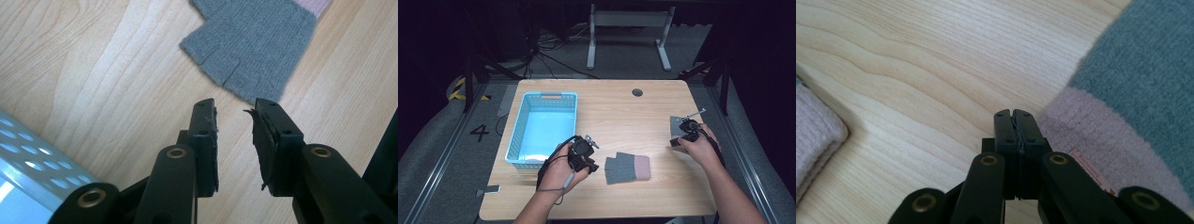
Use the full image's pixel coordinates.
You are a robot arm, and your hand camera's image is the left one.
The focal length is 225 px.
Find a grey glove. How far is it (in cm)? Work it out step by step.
Position in the image: (254, 45)
Edges: (183, 50), (303, 50)
Apparent span = 303 − 183 = 120 px
True span ≈ 10.7 cm
Distance = focal length × true span ÷ apparent span = 225 × 10.7 ÷ 120 = 20.1 cm
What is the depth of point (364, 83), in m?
0.208
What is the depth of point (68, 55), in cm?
17.2
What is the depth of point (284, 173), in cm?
8.4
